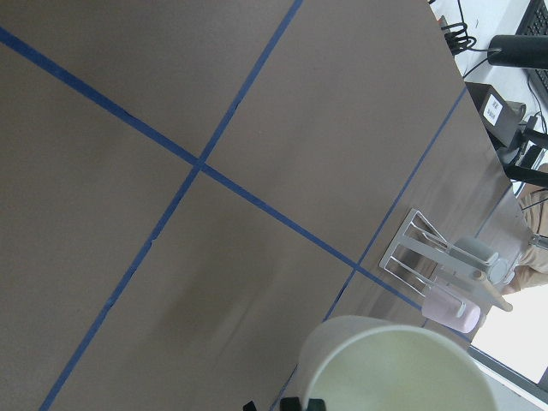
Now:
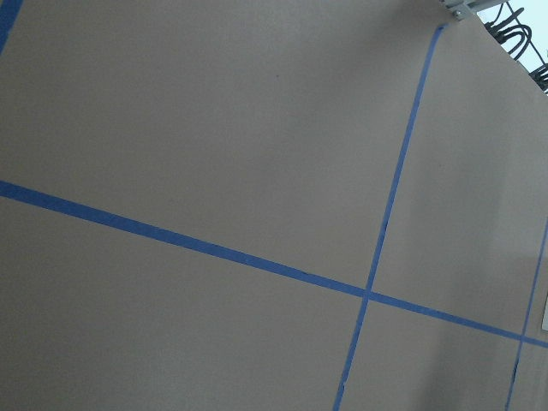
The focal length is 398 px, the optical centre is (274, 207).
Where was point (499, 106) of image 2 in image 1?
[396, 37]
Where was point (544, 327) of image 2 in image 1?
[380, 265]
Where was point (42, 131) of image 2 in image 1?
out of view
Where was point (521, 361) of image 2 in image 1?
[349, 286]
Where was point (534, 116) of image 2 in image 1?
[430, 65]
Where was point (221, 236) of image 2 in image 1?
[29, 34]
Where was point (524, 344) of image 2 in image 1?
[357, 273]
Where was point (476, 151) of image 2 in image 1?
[358, 71]
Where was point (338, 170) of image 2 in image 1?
[194, 23]
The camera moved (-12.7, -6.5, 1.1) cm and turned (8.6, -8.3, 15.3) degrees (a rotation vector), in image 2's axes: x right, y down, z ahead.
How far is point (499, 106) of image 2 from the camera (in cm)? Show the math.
In image 1: (396, 37)
Lens distortion: small
Corrected for the turn = (396, 37) rotated by (-8.6, 8.3, -15.3) degrees = (411, 64)
Shift in x = 411 - 499 = -88 px
Pixels from centre = 411 - 274 = 137 px
Depth = (focal length · move right - pixels from centre · move ahead) / shift = (398 · (-12.7) - 137 · 1.1) / (-88) = (-5054.6 - 150.7) / (-88) = -5205.3 / (-88) = 59.2 cm
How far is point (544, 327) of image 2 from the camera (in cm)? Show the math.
In image 1: (380, 265)
Lens distortion: small
Corrected for the turn = (380, 265) rotated by (-8.6, 8.3, -15.3) degrees = (470, 291)
Shift in x = 470 - 544 = -74 px
Pixels from centre = 470 - 274 = 196 px
Depth = (focal length · move right - pixels from centre · move ahead) / shift = (398 · (-12.7) - 196 · 1.1) / (-74) = (-5054.6 - 215.6) / (-74) = -5270.2 / (-74) = 71.2 cm
